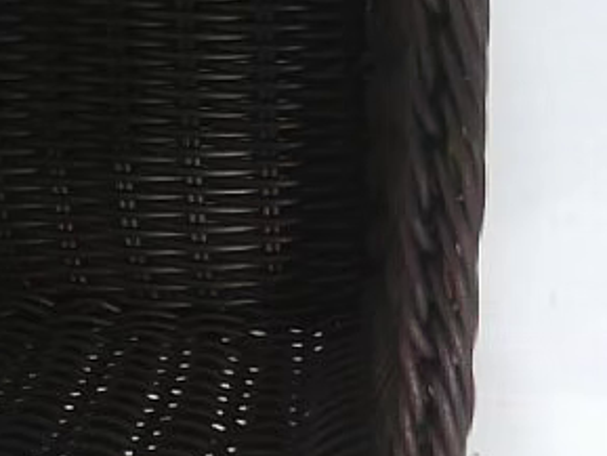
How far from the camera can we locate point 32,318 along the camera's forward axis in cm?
31.6

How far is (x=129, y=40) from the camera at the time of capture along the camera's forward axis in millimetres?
302

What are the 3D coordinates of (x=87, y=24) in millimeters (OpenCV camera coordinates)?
(-61, -58, 303)

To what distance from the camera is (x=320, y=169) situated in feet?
0.980

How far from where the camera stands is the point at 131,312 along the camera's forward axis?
314 mm

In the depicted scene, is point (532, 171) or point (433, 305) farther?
point (532, 171)

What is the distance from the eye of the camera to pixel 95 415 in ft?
0.914

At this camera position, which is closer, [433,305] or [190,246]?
[433,305]

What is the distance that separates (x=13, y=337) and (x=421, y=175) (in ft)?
0.512

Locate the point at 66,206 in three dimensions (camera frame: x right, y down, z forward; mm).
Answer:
(-68, -6, 312)

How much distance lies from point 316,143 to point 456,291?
0.102m

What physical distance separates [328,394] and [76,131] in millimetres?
105

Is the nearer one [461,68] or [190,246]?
[461,68]

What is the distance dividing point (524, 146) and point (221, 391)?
0.345ft

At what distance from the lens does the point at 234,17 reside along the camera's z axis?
29.6 centimetres

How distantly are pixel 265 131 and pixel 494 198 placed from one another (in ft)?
0.217

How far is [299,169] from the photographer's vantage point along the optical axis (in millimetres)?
300

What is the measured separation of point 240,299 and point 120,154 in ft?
0.176

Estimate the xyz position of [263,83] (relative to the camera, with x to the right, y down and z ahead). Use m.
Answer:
(-0.011, -0.040, 0.298)

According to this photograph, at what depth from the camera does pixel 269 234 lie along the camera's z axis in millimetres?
304

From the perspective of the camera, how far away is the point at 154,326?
31.3 centimetres
